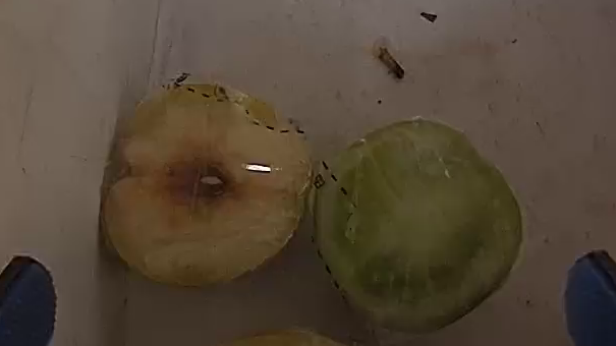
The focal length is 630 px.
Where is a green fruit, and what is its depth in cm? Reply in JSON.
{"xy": [418, 228], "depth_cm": 15.8}
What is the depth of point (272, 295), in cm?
19.7
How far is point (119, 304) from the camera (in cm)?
19.1
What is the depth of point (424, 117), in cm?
21.9
